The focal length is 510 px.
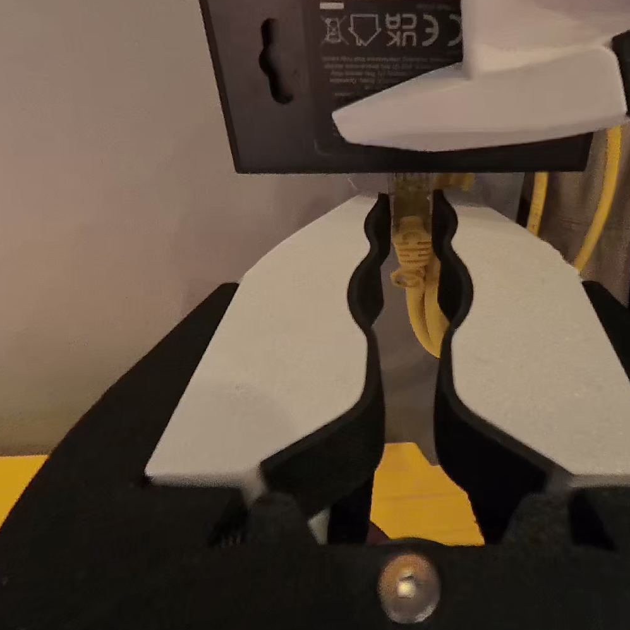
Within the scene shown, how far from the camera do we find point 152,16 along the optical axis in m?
0.20

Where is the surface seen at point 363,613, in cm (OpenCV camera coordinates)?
(0.5, 2.7, 5.2)

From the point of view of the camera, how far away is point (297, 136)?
11.2 centimetres

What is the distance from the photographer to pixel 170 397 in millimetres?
80

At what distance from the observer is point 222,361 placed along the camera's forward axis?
8.4 cm

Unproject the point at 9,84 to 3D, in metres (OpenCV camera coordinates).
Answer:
(-0.115, -0.092, 0.211)

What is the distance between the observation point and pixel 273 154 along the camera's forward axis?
116 millimetres

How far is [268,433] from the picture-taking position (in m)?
0.07

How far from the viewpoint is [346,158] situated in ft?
0.37

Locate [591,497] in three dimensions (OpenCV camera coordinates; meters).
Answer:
(0.033, 0.021, 0.060)

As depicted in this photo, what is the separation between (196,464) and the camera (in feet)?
0.23

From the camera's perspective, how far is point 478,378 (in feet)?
0.24
